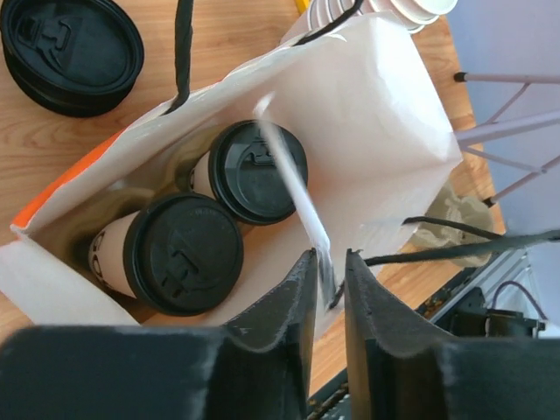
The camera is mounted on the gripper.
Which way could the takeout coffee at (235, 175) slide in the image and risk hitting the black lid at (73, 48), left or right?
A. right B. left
B
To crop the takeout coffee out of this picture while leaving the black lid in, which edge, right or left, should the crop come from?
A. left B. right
B
